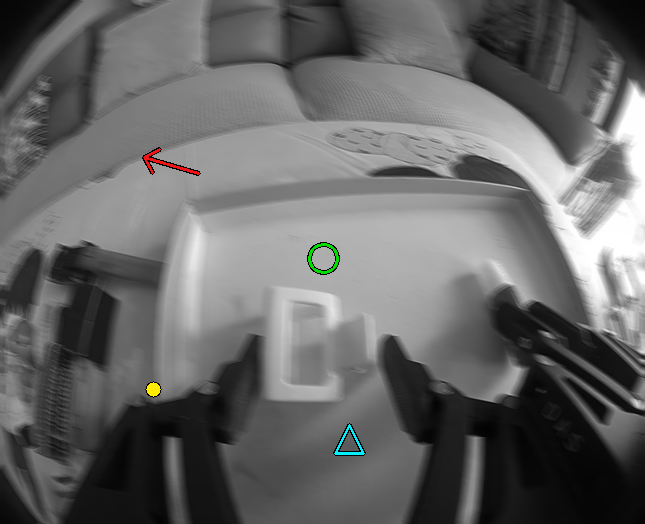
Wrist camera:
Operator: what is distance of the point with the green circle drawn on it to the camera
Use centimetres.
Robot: Roughly 15.5 centimeters.
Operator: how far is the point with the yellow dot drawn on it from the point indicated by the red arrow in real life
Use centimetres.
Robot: The distance is about 27.8 centimeters.
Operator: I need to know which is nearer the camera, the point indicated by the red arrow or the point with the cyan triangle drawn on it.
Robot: The point with the cyan triangle drawn on it is the nearer one.
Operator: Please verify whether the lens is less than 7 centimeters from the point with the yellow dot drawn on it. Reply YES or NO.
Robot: NO
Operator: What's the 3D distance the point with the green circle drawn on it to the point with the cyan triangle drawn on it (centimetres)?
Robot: About 10.7 centimeters.
